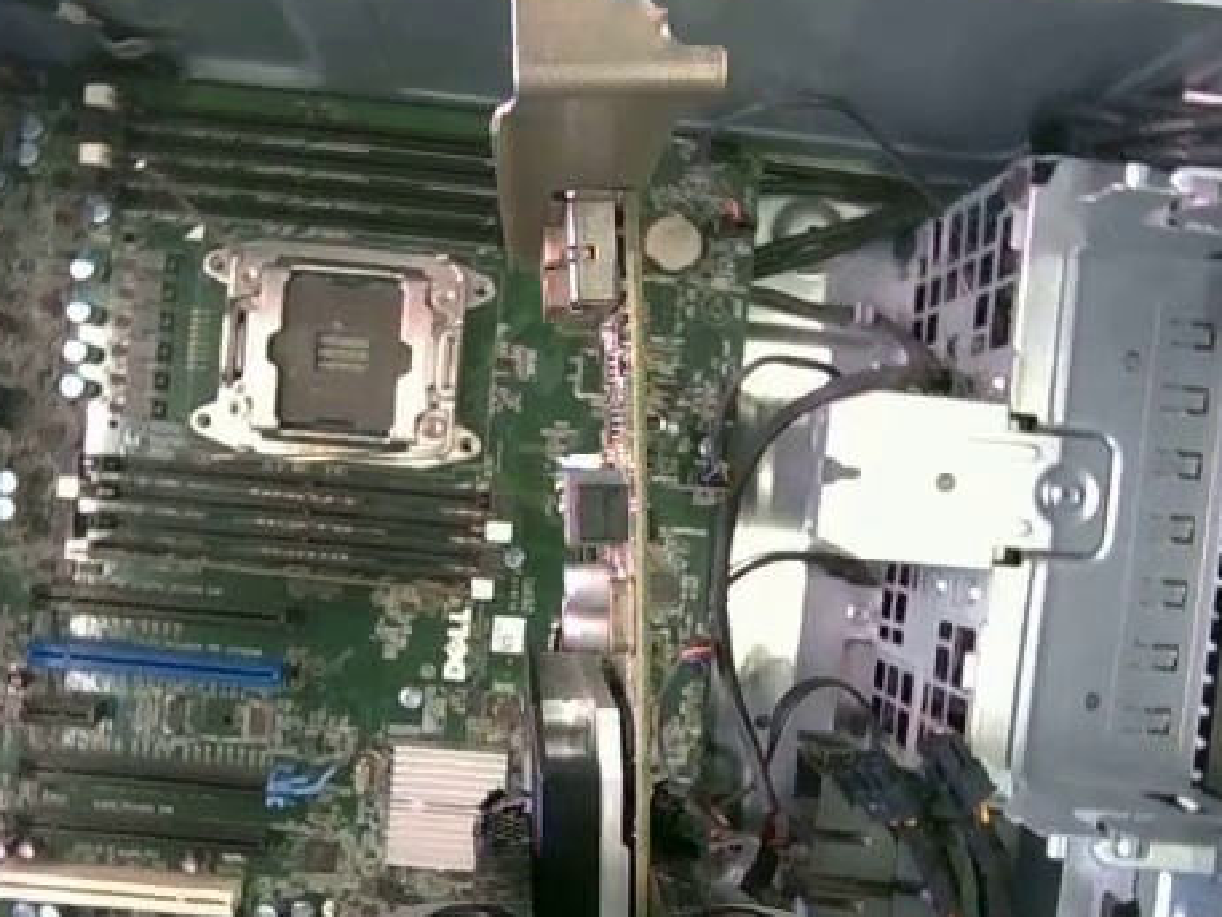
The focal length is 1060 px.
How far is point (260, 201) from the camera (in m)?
0.380
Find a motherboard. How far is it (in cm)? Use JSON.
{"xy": [258, 501], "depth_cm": 38.3}
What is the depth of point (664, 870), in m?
0.136
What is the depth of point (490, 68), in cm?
34.8
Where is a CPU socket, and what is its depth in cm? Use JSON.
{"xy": [340, 348], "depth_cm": 38.1}
